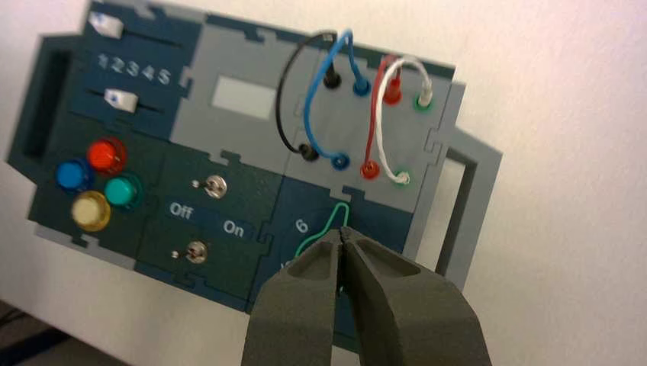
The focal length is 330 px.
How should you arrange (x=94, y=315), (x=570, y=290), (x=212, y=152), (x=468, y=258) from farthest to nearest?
(x=94, y=315) > (x=570, y=290) > (x=212, y=152) > (x=468, y=258)

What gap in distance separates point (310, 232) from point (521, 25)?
0.276 meters

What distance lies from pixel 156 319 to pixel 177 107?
23.6 centimetres

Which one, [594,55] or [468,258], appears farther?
[594,55]

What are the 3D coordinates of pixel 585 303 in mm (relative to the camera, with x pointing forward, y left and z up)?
(288, -237, -107)

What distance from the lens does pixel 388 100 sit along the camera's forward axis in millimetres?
229

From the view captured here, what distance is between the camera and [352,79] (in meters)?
0.237

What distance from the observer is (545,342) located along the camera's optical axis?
292 millimetres

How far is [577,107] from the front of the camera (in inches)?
11.51

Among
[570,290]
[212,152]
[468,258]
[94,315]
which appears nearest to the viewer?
[468,258]

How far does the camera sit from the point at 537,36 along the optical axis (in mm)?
299

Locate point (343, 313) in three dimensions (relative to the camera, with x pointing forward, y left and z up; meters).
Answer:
(0.236, -0.017, -0.094)

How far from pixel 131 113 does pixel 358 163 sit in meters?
0.188

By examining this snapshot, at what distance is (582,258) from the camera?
289 mm

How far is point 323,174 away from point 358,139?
0.035 meters

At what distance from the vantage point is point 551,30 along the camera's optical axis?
298mm

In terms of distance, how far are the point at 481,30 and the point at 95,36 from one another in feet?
1.132

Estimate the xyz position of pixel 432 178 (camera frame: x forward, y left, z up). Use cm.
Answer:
(22.7, -7.8, 0.4)

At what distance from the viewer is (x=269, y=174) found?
0.801 feet

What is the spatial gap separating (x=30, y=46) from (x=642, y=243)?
67.2cm

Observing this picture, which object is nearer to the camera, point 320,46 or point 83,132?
point 320,46

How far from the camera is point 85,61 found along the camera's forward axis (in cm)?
27.0

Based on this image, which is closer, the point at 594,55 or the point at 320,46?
the point at 320,46
